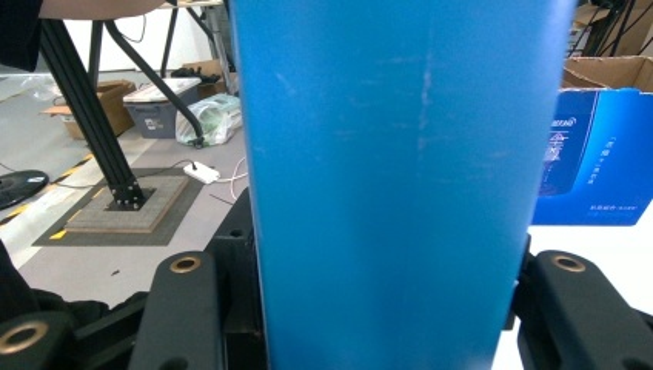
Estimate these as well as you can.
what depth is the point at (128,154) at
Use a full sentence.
The distance between the camera and the point at (128,154) comes out to 214 centimeters.
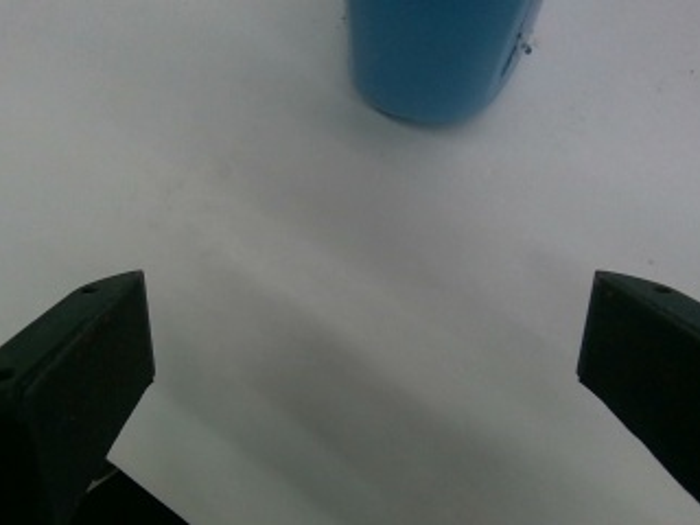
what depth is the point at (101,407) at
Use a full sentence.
The distance between the camera and the point at (101,407) comes out to 7 centimeters.
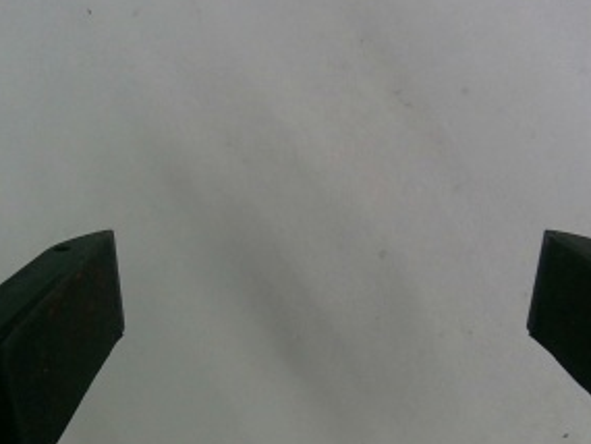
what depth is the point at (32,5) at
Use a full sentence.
The distance between the camera and the point at (32,5) comes out to 16 centimeters.
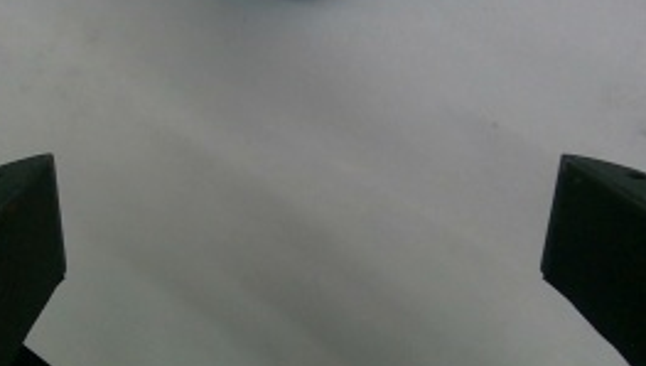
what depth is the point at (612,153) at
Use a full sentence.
The distance between the camera and the point at (612,153) comes out to 15 centimeters.
